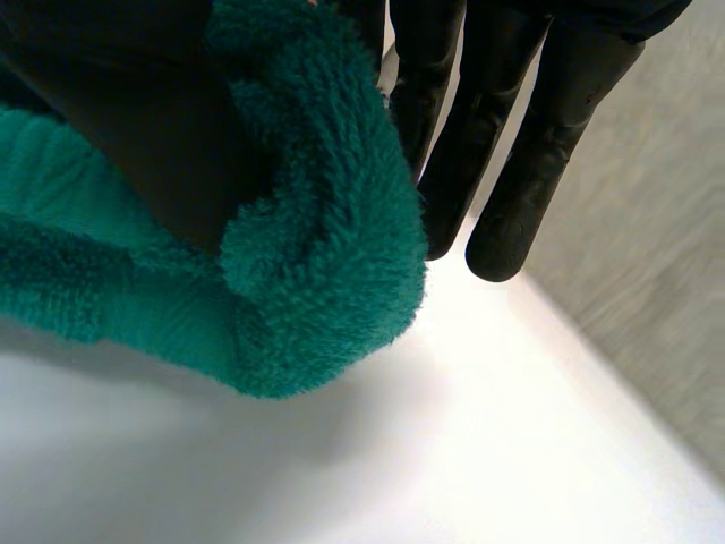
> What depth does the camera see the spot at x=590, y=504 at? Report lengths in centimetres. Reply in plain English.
The distance between the lens and the spot at x=590, y=504 is 24.8 cm.
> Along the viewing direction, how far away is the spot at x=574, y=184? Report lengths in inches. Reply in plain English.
In this image, the depth of the spot at x=574, y=184 is roughly 22.7 in.
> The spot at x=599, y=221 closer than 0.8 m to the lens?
Yes
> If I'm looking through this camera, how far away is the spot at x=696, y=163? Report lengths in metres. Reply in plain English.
Seen from the camera, the spot at x=696, y=163 lies at a depth of 0.491 m.
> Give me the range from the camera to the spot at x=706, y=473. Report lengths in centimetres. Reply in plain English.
From the lens, the spot at x=706, y=473 is about 45.4 cm away.
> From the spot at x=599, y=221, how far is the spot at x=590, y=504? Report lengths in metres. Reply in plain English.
The segment joining the spot at x=599, y=221 and the spot at x=590, y=504 has a length of 0.396 m.
